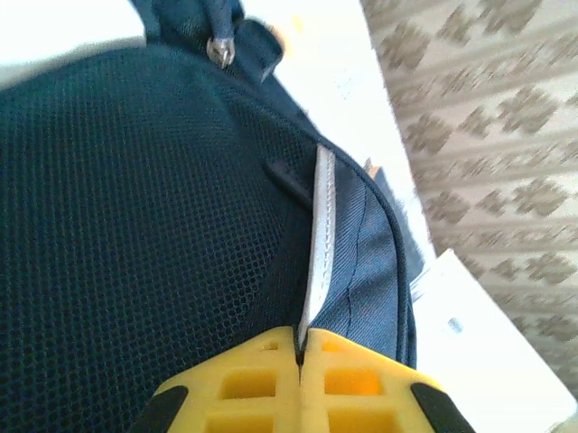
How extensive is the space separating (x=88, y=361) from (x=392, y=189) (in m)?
0.432

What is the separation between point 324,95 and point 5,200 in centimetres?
30.4

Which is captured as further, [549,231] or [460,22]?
[549,231]

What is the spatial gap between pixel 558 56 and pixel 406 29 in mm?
198

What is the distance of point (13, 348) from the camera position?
0.089 metres

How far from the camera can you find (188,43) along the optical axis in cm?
18.0

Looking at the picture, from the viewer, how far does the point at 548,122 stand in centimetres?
49.1

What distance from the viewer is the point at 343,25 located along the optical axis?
41.0cm

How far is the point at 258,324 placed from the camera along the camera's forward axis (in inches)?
4.71

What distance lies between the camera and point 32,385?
8.8cm

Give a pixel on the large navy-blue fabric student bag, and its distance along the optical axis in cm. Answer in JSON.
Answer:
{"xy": [135, 234], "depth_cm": 11.6}

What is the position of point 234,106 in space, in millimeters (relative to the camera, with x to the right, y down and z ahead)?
(-27, -52, 166)

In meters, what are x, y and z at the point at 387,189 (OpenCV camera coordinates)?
(0.119, -0.034, 0.436)

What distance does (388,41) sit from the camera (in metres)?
0.534

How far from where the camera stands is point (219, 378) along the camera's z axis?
6.7 cm

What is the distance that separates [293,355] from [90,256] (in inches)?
2.84

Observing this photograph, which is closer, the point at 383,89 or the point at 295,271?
the point at 295,271

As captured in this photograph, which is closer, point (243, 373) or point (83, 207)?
point (243, 373)
